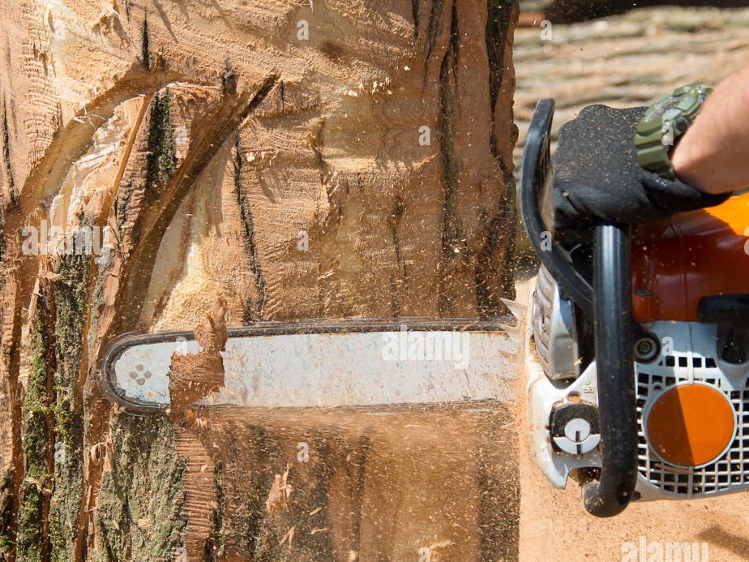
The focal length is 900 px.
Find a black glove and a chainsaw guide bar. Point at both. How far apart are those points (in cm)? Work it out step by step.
Black glove: pixel (612, 174), depth ≈ 67.5 cm
Chainsaw guide bar: pixel (327, 366), depth ≈ 85.1 cm
Offset in the image plane ≈ 27.2 cm
Depth offset = 85.1 - 67.5 = 17.6 cm
Total distance = sqrt(offset in the image plane^2 + depth offset^2) = sqrt(27.2^2 + 17.6^2) = 32.4 cm
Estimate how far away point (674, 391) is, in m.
0.741
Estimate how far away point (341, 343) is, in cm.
84.9
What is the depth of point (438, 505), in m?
0.953
